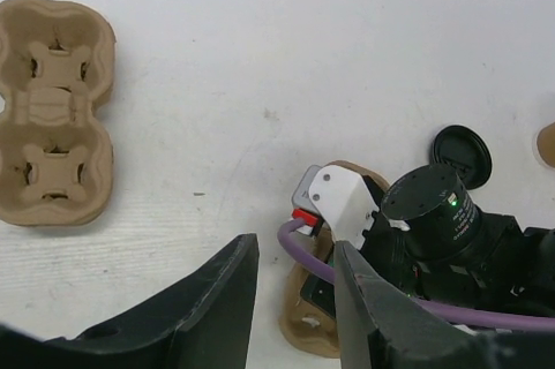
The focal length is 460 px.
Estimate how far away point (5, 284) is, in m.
0.427
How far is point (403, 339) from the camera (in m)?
0.071
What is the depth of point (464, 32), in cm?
68.3
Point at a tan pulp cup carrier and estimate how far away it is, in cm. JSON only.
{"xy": [46, 156], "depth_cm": 43.0}
